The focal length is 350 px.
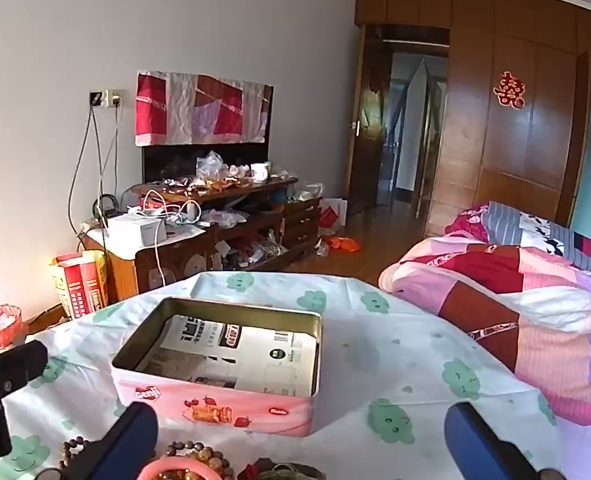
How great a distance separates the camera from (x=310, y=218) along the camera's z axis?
224.7cm

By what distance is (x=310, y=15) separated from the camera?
2.372m

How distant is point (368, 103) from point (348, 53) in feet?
1.929

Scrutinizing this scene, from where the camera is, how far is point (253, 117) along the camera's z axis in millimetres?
1959

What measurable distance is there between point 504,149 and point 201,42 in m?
2.469

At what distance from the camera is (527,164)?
8.028 feet

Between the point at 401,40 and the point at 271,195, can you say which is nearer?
the point at 271,195

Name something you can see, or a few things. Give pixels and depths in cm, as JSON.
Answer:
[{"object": "open pink tin box", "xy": [219, 412], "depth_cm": 26.6}, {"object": "patchwork quilt", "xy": [590, 316], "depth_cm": 53.7}]

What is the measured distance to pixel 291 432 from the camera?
26.6 cm

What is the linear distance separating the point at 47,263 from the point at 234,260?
951 millimetres

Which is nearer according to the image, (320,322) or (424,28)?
(320,322)

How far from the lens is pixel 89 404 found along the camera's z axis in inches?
10.36

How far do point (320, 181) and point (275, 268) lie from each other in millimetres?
1276

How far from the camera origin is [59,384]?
26.9 centimetres

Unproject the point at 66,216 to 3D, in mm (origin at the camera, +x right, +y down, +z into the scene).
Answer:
(-1021, -153, 1308)

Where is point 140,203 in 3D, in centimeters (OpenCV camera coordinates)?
(-73.8, -19.8, 154.5)

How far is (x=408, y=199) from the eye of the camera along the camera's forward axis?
4765 mm

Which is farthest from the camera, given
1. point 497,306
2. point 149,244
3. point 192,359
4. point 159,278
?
point 159,278
